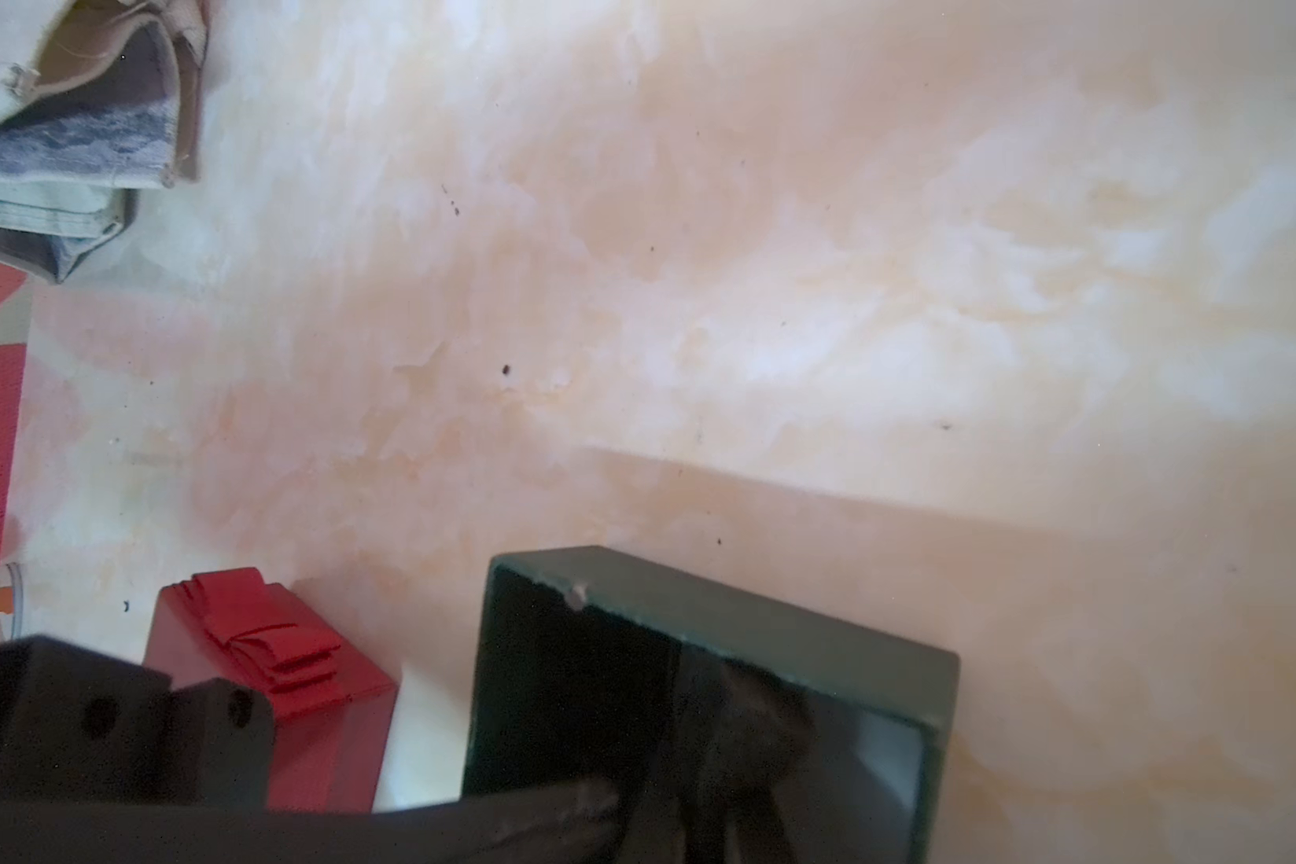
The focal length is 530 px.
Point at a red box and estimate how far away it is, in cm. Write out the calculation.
Pixel: (231, 626)
Edges: (159, 595), (376, 784)
Size in the image = √((376 - 159)² + (784 - 595)²) = 288 px
Physical size ≈ 8.6 cm
Distance from the camera = focal length · physical size / size in the image = 530 · 8.6 / 288 = 15.8 cm
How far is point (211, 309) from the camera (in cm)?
24.7
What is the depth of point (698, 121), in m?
0.12
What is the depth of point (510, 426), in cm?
14.5
